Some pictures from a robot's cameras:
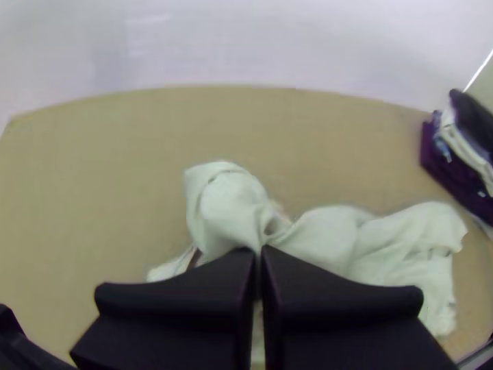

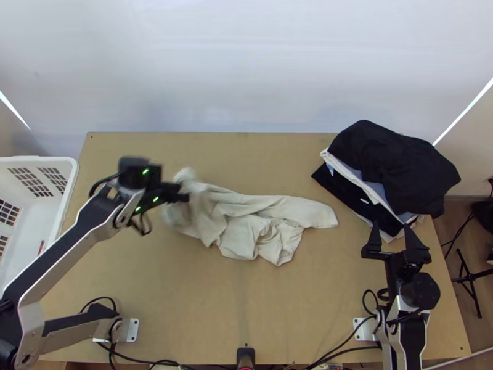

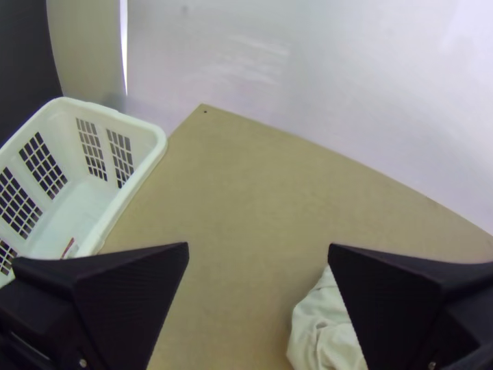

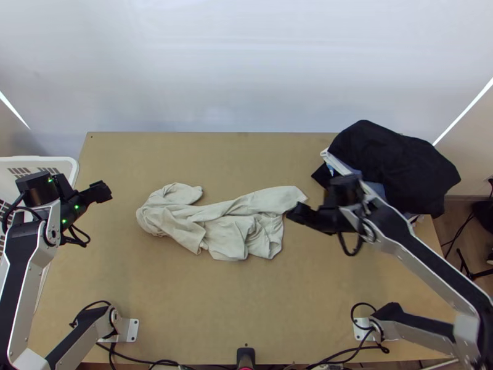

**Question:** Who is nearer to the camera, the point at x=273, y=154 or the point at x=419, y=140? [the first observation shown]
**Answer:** Between the point at x=273, y=154 and the point at x=419, y=140, the lens is nearest to the point at x=273, y=154.

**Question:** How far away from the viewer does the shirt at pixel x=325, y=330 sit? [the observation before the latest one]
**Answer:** Seen from the camera, the shirt at pixel x=325, y=330 lies at a depth of 7.7 inches.

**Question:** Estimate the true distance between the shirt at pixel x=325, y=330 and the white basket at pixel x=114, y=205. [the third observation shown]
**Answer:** The actual distance between the shirt at pixel x=325, y=330 and the white basket at pixel x=114, y=205 is close to 12.4 inches.

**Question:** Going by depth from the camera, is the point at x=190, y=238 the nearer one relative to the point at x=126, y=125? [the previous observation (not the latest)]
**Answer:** yes

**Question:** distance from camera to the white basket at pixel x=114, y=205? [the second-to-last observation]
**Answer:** Relative to the camera, the white basket at pixel x=114, y=205 sits at a depth of 12.0 inches.

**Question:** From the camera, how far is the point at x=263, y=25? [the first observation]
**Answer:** The point at x=263, y=25 lies at roughly 15.9 inches from the camera.

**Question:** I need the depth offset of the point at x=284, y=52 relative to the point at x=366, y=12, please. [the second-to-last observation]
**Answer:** Relative to the camera, the point at x=284, y=52 is deeper than the point at x=366, y=12 by 5.3 inches.

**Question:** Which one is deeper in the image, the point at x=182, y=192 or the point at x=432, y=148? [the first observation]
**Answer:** Looking at the point at x=432, y=148 and the point at x=182, y=192, the one further back is the point at x=432, y=148.

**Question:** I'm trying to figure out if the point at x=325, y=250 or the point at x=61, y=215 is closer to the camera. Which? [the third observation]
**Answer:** Checking the point at x=325, y=250 against the point at x=61, y=215, the one with less depth is the point at x=325, y=250.

